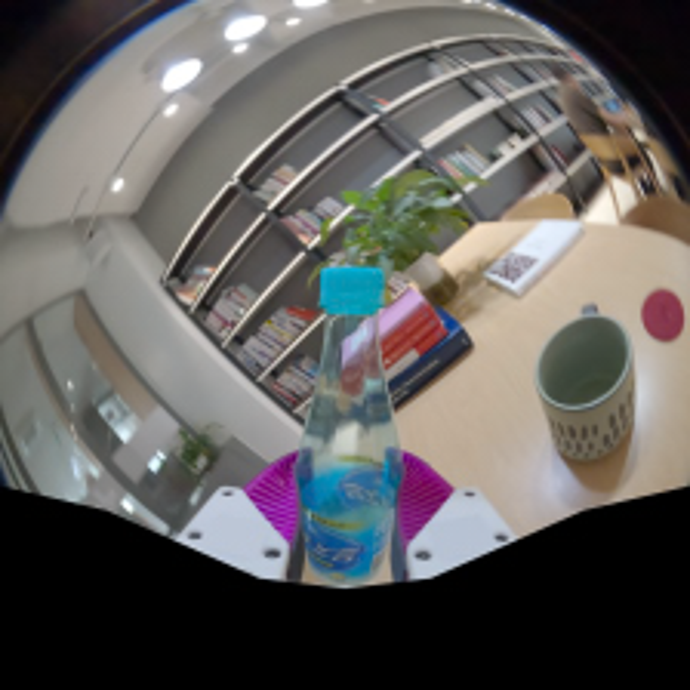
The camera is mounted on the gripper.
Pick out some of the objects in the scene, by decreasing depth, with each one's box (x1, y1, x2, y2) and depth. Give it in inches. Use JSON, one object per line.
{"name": "green potted plant", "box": [176, 425, 219, 477], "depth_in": 81.9}
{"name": "wooden chair", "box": [502, 194, 576, 222], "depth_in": 24.9}
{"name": "green potted plant", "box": [311, 169, 468, 305], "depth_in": 20.5}
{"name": "red book", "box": [379, 290, 431, 345], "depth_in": 18.4}
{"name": "red book", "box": [385, 323, 447, 379], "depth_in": 17.6}
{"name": "red book", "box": [382, 320, 447, 370], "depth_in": 17.0}
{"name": "red book", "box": [382, 305, 440, 357], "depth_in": 16.8}
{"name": "white QR code card", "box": [484, 219, 582, 296], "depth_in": 16.7}
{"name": "dark blue book", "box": [388, 308, 474, 407], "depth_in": 16.5}

